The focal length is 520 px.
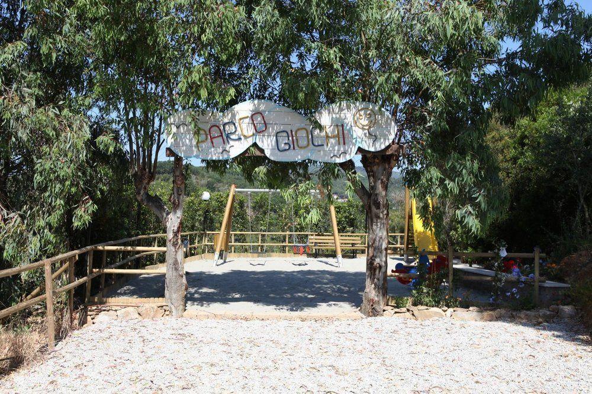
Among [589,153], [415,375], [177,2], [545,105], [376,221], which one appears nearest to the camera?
[415,375]

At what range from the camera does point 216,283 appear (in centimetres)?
1065

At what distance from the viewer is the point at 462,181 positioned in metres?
6.90

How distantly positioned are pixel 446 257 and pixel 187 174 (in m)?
4.39

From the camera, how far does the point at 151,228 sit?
12.9 metres

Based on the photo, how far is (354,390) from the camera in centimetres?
453

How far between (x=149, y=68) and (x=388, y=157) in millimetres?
3655

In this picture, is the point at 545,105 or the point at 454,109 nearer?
the point at 454,109

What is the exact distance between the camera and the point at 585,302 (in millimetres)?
6906

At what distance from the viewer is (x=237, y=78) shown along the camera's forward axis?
7672 millimetres

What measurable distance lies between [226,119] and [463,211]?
3.50m

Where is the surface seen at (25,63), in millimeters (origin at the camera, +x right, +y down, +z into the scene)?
(-3611, -1791, 6914)

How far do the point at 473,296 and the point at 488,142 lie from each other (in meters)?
5.30

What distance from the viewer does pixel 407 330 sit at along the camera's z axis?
6676 millimetres

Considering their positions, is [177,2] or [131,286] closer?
[177,2]

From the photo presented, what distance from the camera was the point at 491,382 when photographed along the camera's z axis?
15.6ft

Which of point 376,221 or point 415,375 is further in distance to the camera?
point 376,221

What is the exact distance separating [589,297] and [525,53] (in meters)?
3.32

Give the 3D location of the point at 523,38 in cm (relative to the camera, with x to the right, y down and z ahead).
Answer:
(298, -208, 679)

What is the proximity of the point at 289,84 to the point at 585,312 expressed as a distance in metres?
4.94

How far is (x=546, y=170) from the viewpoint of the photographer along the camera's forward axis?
1073cm

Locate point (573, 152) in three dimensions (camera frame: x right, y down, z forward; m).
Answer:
(5.33, -0.86, 9.94)

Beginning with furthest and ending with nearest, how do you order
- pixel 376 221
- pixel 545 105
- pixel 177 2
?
pixel 545 105, pixel 376 221, pixel 177 2
